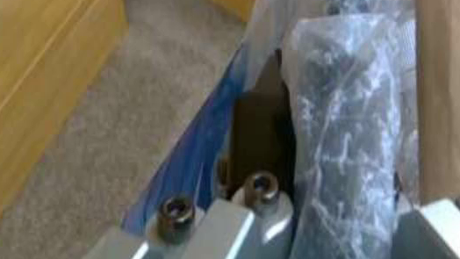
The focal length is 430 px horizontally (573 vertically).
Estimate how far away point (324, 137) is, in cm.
9.3
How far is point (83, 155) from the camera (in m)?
0.460
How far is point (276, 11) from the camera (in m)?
0.150
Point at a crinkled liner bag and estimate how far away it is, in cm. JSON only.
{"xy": [339, 60], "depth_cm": 9.6}
